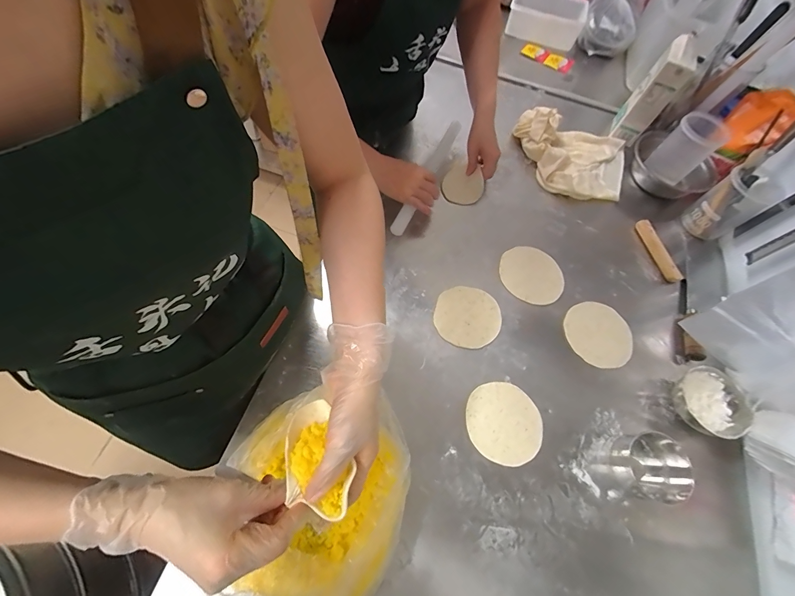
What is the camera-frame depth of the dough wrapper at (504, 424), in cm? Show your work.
Edges: (504, 381), (504, 466)
Physical span across the line of sight ≈ 13.8 cm
Apparent span = 466 - 381 = 85 px
Focal length ≈ 340 px
Depth = focal length · physical span / apparent span = 340 · 13.8 / 85 = 55.2 cm
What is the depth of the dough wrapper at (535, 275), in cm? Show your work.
Edges: (499, 275), (563, 275)
Physical span across the line of sight ≈ 12.8 cm
Apparent span = 563 - 499 = 64 px
Depth = focal length · physical span / apparent span = 340 · 12.8 / 64 = 68.0 cm
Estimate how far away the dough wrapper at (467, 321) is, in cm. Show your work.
Edges: (433, 317), (501, 317)
Physical span across the line of sight ≈ 12.7 cm
Apparent span = 501 - 433 = 68 px
Depth = focal length · physical span / apparent span = 340 · 12.7 / 68 = 63.5 cm
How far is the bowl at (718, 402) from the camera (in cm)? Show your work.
Edges: (680, 378), (747, 432)
Physical span across the line of sight ≈ 14.6 cm
Apparent span = √((747 - 680)² + (432 - 378)²) = 86 px
Depth = focal length · physical span / apparent span = 340 · 14.6 / 86 = 57.7 cm
